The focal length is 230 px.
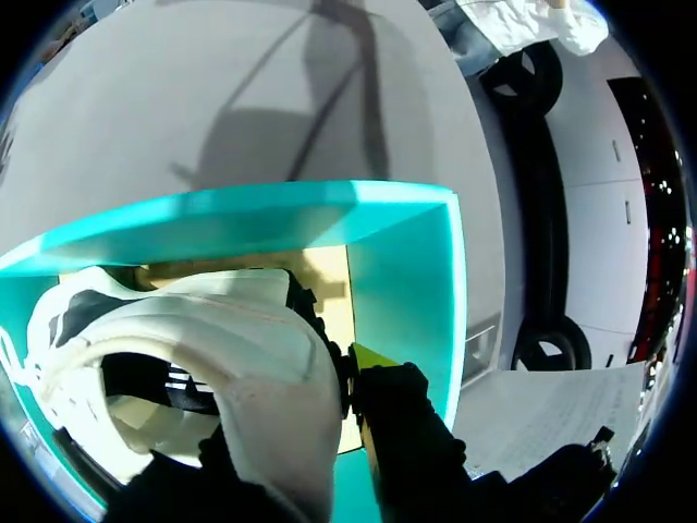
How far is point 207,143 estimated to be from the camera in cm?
17.7

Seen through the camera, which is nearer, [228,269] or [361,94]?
[228,269]

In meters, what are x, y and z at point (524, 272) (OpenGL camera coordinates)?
(1.589, -0.105, -1.532)

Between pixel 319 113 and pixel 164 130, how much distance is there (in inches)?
6.74

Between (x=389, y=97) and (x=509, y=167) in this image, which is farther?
(x=509, y=167)

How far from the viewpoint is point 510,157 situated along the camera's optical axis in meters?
1.469

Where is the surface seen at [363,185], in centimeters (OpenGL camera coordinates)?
(0.8, 2.7, -7.9)

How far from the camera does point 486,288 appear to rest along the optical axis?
30.3 cm

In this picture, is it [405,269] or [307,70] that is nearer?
[405,269]

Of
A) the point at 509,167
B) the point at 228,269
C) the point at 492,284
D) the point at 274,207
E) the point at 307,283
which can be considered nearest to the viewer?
the point at 274,207

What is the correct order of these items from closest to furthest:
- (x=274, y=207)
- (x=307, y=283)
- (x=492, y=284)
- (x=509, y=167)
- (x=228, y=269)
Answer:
(x=274, y=207) < (x=228, y=269) < (x=307, y=283) < (x=492, y=284) < (x=509, y=167)

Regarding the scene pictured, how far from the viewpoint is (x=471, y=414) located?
0.215 metres

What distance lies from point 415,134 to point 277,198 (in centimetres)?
25.7

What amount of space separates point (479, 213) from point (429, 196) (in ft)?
0.884

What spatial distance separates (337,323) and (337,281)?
0.041 meters

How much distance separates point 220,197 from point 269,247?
0.111m

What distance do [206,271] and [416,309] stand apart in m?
0.173

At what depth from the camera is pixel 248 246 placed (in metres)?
0.149

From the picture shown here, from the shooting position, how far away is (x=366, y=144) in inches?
9.07

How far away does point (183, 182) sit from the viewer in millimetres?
172

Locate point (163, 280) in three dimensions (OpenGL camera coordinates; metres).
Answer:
(-0.161, -0.018, -0.164)

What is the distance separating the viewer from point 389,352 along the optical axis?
160mm

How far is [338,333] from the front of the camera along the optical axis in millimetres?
221
